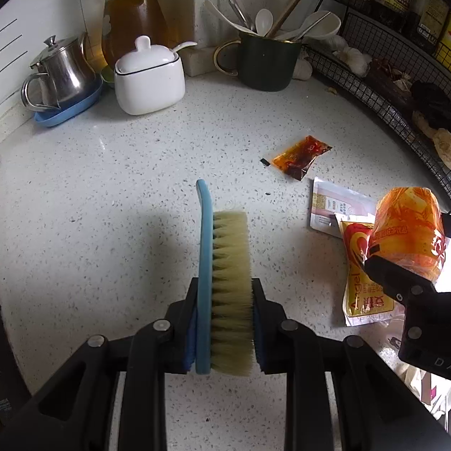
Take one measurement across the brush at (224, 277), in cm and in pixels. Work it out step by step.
Physical size ≈ 2.3 cm
Endpoints: (199, 277), (251, 277)
Size in the image = 251 − 199 = 52 px
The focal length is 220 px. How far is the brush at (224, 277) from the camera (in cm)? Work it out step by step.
Distance from the camera = focal length × physical size / size in the image = 220 × 2.3 / 52 = 9.7 cm
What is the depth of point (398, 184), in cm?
20.9
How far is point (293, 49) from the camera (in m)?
0.203
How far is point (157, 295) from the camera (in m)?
0.146
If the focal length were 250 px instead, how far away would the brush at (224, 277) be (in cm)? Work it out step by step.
Distance from the camera = focal length × physical size / size in the image = 250 × 2.3 / 52 = 11.1 cm
